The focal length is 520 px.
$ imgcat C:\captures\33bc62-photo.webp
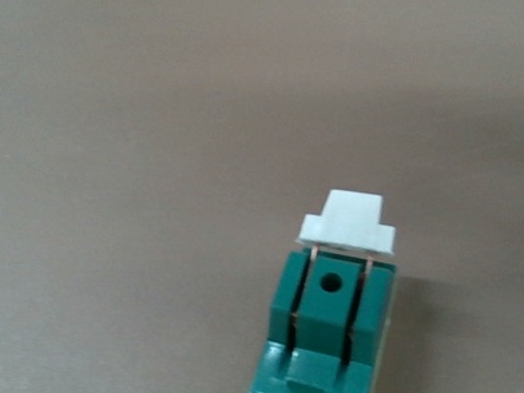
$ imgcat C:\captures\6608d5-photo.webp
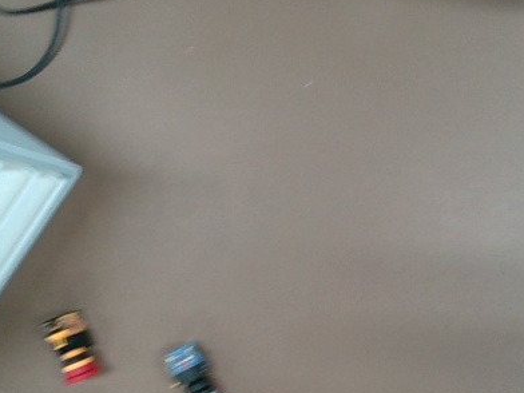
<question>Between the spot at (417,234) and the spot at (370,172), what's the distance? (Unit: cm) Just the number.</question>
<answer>8.8</answer>
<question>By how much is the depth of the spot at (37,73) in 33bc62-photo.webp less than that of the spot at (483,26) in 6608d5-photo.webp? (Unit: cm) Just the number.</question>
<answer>19.2</answer>
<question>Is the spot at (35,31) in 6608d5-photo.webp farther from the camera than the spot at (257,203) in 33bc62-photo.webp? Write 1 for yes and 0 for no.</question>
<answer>1</answer>
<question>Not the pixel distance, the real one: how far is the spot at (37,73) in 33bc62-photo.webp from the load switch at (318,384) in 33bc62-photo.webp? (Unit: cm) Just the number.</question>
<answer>33.0</answer>
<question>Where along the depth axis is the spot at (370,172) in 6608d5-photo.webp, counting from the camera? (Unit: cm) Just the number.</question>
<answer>58.5</answer>
